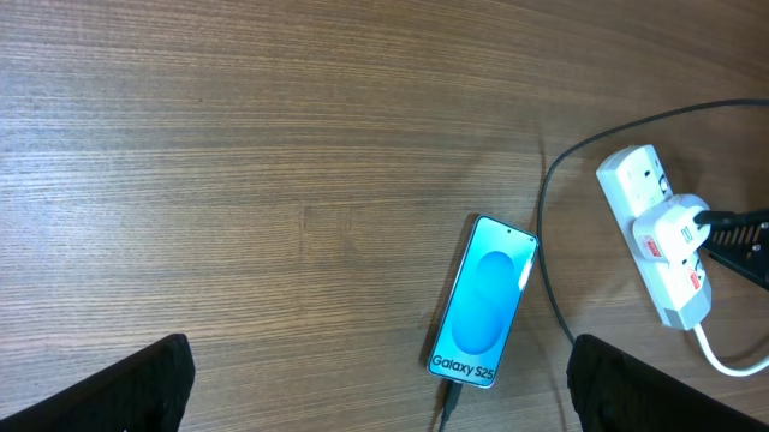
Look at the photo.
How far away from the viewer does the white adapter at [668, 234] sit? around 358 mm
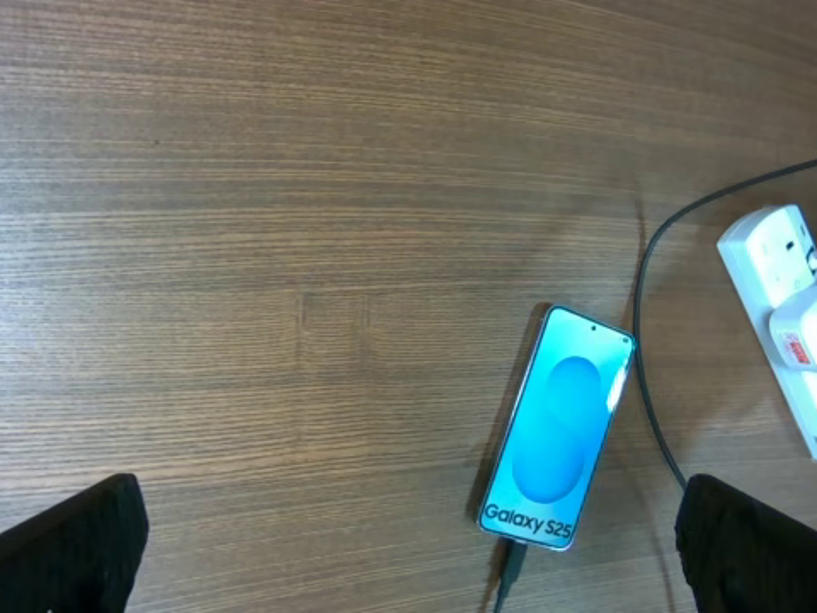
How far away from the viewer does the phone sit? around 351 mm
